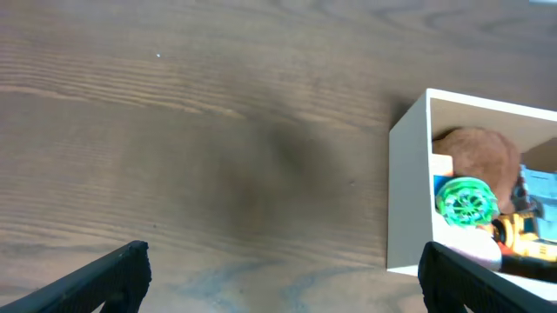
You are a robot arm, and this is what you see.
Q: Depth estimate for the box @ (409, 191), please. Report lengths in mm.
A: 306
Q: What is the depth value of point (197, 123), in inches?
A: 15.1
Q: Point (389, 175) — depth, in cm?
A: 37.2
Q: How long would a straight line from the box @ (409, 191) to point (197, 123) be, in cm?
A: 27.7
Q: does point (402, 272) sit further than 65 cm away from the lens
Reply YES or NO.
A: NO.
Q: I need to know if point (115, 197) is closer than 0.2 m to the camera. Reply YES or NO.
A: NO.
